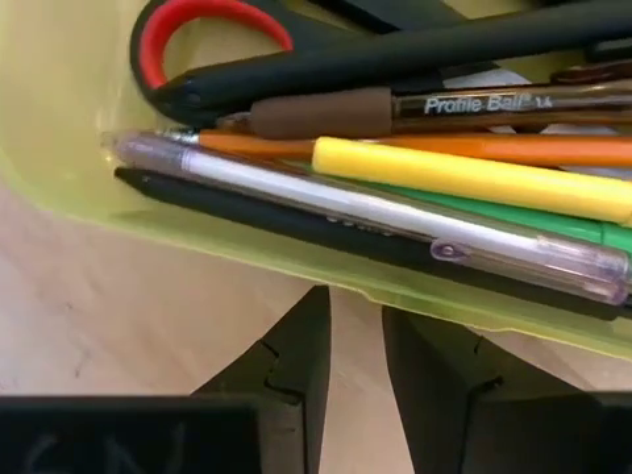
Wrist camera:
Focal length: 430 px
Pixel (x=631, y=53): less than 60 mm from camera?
no
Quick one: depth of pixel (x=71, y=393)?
141 mm
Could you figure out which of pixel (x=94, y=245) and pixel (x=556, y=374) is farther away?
pixel (x=94, y=245)
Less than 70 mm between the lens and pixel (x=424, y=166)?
no
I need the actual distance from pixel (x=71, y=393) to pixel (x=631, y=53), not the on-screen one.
179 mm
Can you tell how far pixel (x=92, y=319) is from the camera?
138 mm
